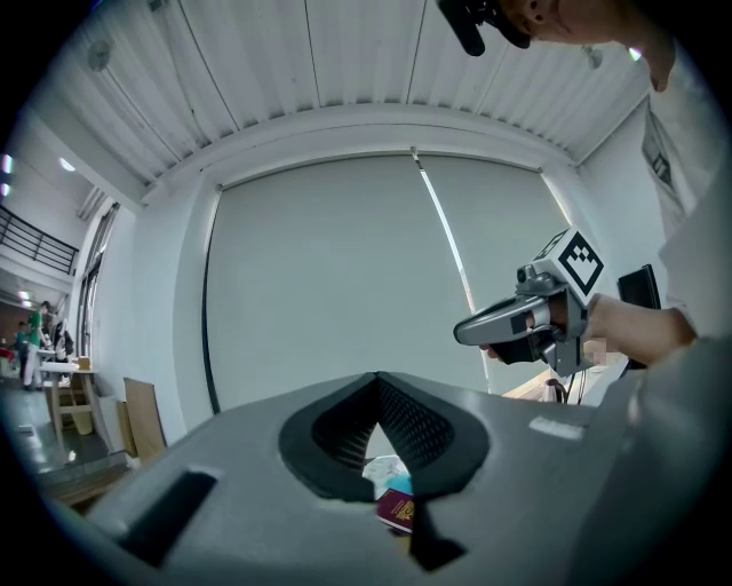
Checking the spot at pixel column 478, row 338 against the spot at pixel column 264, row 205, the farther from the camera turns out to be the spot at pixel column 264, row 205.
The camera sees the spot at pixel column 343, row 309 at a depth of 94.6 cm.
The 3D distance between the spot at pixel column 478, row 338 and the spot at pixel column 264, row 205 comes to 147.3 cm.
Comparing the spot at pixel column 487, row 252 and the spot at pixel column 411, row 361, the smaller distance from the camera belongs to the spot at pixel column 411, row 361.
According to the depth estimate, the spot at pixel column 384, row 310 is 94.2 cm from the camera.
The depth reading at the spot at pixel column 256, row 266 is 100.6 cm.
